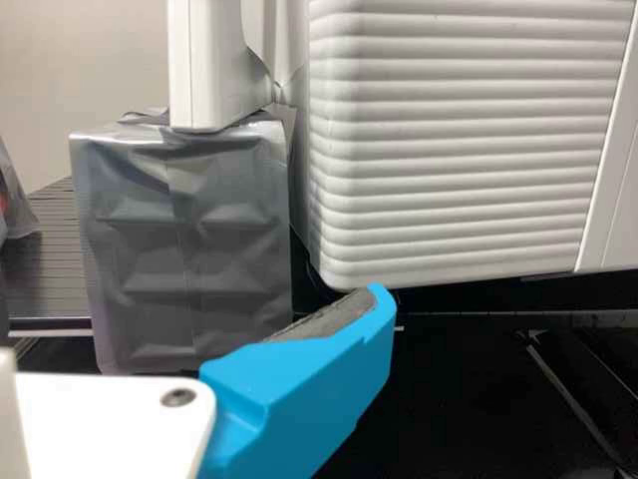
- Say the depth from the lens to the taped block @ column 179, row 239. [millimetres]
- Roughly 200 millimetres.
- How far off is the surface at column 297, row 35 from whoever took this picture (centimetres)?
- Roughly 21.5 centimetres.
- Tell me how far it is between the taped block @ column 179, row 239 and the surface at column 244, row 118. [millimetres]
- Roughly 64 millimetres.
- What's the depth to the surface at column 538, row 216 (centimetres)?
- Roughly 20.6 centimetres.
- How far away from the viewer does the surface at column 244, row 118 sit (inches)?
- Roughly 8.0 inches.
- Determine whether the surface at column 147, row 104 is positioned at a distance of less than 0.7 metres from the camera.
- No.
